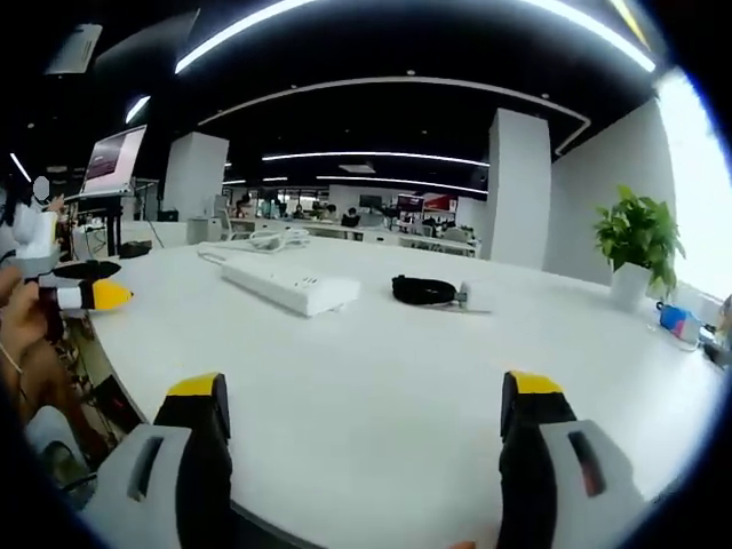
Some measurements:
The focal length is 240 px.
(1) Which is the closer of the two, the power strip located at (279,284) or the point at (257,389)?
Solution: point at (257,389)
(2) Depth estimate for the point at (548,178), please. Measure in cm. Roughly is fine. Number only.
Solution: 211
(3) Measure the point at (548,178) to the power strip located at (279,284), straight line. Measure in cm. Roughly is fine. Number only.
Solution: 315
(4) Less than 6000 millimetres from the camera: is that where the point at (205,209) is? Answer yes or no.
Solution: Yes
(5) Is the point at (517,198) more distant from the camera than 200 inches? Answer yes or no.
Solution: No
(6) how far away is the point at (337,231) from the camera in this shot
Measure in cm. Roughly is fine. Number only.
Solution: 311
